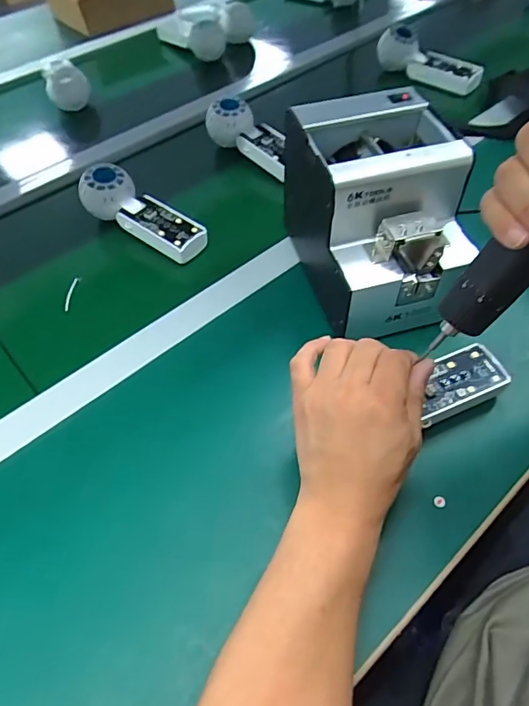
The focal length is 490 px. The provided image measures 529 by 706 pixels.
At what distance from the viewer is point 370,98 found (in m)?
0.475

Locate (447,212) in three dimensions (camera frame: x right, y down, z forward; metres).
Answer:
(0.166, -0.128, 0.448)

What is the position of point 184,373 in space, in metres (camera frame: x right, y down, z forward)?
(-0.073, 0.019, 0.454)

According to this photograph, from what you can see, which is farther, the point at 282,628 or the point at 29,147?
the point at 29,147

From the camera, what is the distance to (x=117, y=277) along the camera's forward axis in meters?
0.632

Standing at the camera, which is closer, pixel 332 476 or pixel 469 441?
pixel 332 476

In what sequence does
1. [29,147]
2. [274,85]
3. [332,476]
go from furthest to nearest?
[29,147]
[274,85]
[332,476]

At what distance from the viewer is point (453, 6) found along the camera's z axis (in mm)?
991

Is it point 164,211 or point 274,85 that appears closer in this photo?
point 164,211

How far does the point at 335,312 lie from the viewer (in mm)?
459

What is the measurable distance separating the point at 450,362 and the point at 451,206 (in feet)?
0.463

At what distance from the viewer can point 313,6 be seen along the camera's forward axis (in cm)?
109.9

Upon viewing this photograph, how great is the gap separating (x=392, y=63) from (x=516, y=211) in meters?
0.771

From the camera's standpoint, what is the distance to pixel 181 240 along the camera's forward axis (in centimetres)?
55.1

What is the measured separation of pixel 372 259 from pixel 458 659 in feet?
1.168

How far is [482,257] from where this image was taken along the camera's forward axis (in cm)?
29.7

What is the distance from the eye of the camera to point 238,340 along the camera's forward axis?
48.4 centimetres

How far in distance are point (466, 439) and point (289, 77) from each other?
0.759 metres

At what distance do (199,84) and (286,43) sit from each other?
0.493 metres

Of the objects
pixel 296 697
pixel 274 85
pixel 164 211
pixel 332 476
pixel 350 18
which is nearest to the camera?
pixel 296 697

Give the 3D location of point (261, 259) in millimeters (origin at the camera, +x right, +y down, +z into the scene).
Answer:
(-3, -103, 549)

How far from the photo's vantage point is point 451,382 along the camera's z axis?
16.59 inches

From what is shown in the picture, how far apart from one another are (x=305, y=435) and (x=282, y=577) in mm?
91
